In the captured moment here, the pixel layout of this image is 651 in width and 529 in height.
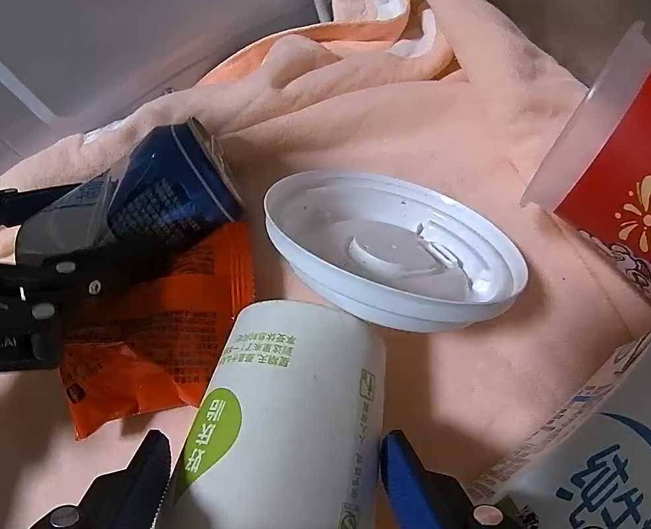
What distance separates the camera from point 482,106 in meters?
0.184

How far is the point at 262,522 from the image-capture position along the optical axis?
7.6cm

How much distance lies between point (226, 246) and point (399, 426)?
96mm

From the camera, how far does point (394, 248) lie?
0.154 metres

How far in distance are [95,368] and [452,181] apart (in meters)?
0.176

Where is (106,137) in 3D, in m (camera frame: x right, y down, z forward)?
(-0.127, -0.081, 0.209)

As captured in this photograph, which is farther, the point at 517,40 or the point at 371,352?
the point at 517,40

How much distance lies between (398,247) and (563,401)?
0.089 m

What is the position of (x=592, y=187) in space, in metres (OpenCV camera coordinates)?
(0.079, -0.026, 0.100)

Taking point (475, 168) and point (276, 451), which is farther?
point (475, 168)

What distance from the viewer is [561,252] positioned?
15.7 cm

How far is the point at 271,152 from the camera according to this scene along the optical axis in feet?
0.682

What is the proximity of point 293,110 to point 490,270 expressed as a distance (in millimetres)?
124

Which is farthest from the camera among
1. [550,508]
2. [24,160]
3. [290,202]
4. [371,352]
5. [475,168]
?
[24,160]

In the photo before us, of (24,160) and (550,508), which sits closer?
(550,508)

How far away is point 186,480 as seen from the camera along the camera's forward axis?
0.280 ft

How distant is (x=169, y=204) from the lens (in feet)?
0.499

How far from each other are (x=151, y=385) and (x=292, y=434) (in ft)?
0.263

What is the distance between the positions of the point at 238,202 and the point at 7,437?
0.642 ft

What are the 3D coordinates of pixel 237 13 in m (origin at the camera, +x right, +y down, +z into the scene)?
(-0.050, -0.169, 0.226)

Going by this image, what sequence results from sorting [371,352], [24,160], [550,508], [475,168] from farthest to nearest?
[24,160], [475,168], [371,352], [550,508]

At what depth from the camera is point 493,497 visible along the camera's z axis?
0.283 ft

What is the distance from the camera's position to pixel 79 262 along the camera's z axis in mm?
123
